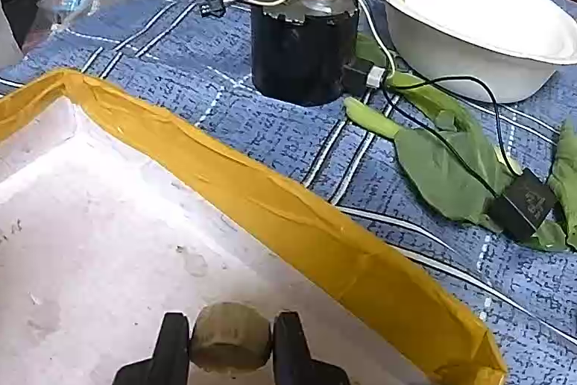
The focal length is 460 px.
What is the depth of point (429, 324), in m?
0.128
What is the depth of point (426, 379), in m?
0.135
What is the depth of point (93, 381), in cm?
14.9
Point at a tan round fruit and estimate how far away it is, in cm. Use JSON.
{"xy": [231, 339], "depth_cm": 10.8}
